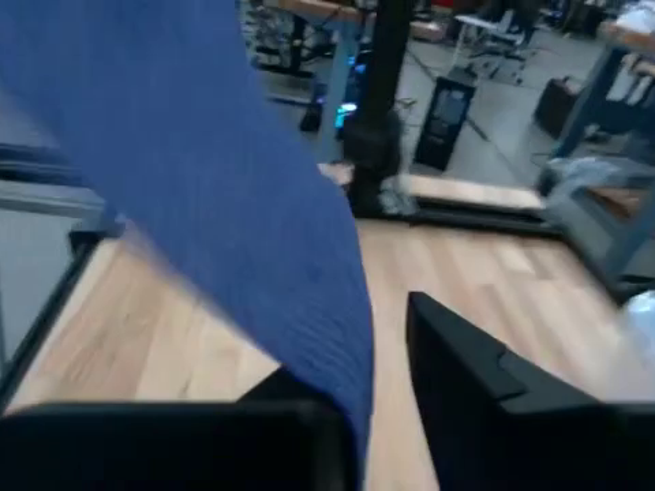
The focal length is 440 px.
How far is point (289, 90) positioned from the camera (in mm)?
3224

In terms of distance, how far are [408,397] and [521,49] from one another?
5239 millimetres

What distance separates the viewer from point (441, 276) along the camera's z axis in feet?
2.060

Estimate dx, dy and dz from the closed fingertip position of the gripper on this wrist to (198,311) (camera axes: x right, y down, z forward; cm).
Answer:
(-15.6, 5.6, 38.7)

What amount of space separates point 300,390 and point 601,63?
2157mm

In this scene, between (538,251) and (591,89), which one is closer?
(538,251)

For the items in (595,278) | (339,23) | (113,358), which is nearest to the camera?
(113,358)

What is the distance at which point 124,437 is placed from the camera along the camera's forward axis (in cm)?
3.5

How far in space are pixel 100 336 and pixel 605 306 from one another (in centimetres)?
66.5

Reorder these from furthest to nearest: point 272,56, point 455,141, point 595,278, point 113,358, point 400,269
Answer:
1. point 272,56
2. point 455,141
3. point 595,278
4. point 400,269
5. point 113,358

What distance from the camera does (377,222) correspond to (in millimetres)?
715

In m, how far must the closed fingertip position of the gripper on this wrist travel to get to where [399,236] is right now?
0.593

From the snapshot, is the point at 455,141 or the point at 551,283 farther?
the point at 455,141

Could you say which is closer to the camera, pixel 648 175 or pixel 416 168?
pixel 648 175

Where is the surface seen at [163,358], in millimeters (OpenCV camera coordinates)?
(-161, 110, 439)

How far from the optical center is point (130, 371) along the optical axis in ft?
1.379

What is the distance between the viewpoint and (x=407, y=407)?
1.445 ft

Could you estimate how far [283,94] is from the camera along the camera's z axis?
315.2cm

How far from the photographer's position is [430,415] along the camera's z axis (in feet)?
0.293

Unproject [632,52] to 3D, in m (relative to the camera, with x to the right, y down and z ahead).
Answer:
(1.130, -0.715, 1.584)

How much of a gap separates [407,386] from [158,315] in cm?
27.5

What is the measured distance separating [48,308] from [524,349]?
1.764ft

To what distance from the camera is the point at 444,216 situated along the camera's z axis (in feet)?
2.431

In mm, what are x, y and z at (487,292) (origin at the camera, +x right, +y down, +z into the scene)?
(226, 66, 616)

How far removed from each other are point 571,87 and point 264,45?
95.85 inches

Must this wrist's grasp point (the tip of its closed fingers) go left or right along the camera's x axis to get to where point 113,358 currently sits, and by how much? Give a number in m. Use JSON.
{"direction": "left", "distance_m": 0.218}

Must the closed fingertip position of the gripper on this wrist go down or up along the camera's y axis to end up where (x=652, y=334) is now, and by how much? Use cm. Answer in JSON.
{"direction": "down", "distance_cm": 5.7}
